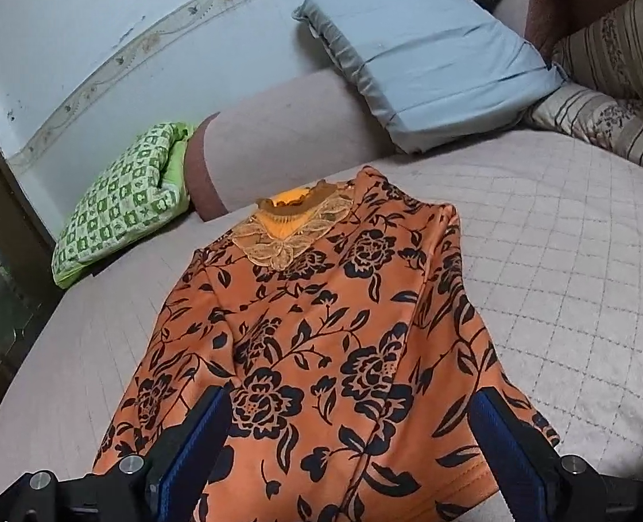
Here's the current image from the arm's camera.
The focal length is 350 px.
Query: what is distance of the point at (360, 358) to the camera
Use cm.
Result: approximately 26.6 centimetres
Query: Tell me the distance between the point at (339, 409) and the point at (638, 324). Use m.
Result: approximately 0.242 metres
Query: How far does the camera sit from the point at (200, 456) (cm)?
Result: approximately 8.3 centimetres
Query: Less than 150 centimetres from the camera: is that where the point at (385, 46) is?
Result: yes
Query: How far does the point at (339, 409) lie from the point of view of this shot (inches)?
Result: approximately 9.0 inches
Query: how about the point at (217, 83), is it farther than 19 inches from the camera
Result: yes
